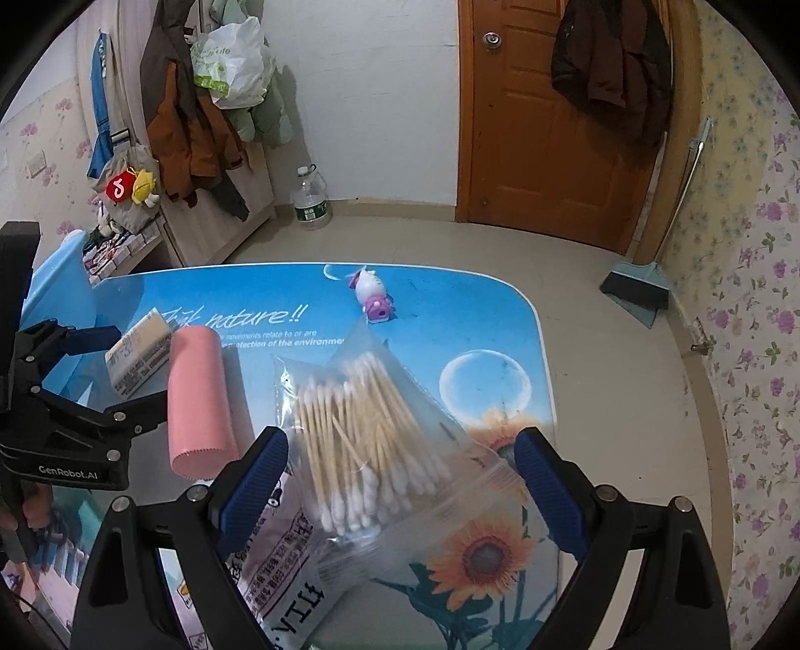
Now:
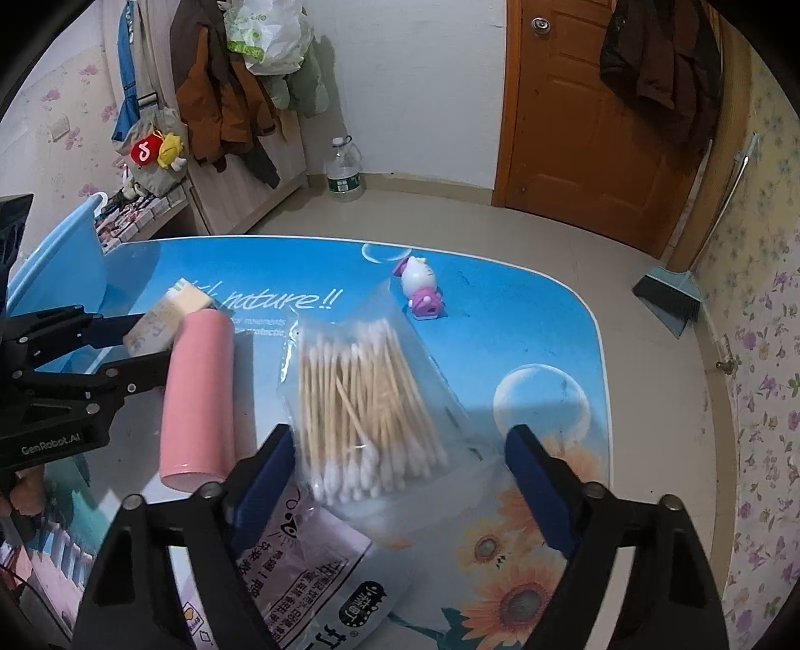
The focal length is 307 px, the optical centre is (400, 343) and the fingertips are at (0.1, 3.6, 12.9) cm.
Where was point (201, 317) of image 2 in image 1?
[192, 334]
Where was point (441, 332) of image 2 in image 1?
[393, 332]
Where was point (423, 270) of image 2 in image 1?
[372, 280]
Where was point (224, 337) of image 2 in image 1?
[214, 350]
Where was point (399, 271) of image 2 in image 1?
[354, 284]
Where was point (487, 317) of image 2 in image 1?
[434, 315]
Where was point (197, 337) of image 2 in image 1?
[191, 352]
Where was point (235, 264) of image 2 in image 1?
[214, 290]
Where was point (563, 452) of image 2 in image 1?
[507, 420]
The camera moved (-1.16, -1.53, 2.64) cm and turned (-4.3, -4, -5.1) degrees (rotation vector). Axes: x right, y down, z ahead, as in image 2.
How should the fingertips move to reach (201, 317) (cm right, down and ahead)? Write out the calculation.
Same point in image 1: (192, 334)
Lens distortion: too large to triangulate
Depth by eye ≈ 13.2 cm
Right of the camera ≈ -10.2 cm
Down from the camera ≈ -1.3 cm
Offset = (right, down, depth) − fingertips = (-10.2, -1.3, 13.2) − (0.1, 3.6, 12.9) = (-10.3, -4.9, 0.3) cm
Between the fingers? no
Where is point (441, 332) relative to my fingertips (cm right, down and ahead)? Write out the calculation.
Same point in image 1: (393, 332)
Lens distortion: small
With the camera's turn undone = (393, 332) rotated by (4.3, 4, 5.1) degrees = (416, 309)
Shift in x = 416 − 441 = -25 px
Pixels from centre = 416 − 400 = 16 px
Depth = (focal length × move right − pixels from centre × move ahead) ÷ shift = (307 × (-1.16) − 16 × 2.64) ÷ (-25) = (-356.12 − 42.24) ÷ (-25) = -398.36 ÷ (-25) = 15.9 cm
Right of the camera = (x − centre x) × depth ÷ focal length = (441 − 400) × 15.9 ÷ 307 = 2.1 cm
Down from the camera = (y − centre y) × depth ÷ focal length = (332 − 343) × 15.9 ÷ 307 = -0.6 cm
Offset = (right, down, depth) − fingertips = (2.1, -0.6, 15.9) − (0.1, 3.6, 12.9) = (2.0, -4.2, 3.0) cm
Between the fingers? no
